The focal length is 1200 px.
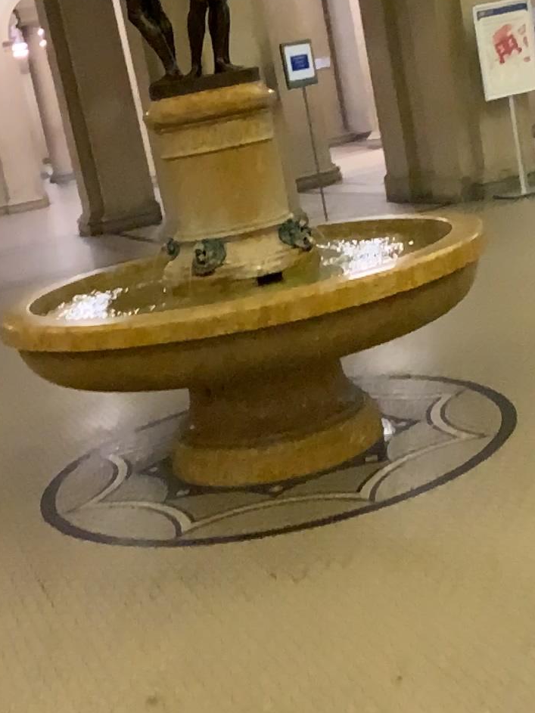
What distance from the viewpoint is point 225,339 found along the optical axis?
3.95 meters

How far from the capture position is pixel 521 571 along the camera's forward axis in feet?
11.3

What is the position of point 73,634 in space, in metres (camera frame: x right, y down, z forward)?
(-0.57, 0.82, 3.58)

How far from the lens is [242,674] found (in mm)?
3147

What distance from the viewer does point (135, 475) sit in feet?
15.9

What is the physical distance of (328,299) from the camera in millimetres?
4058

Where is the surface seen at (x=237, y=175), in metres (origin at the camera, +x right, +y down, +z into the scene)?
(-0.12, -0.69, 4.58)

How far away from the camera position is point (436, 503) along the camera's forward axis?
4.08 m

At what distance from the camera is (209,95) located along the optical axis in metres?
4.52

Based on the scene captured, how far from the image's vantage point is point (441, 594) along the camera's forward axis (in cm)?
339

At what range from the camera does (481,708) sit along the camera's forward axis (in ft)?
9.07
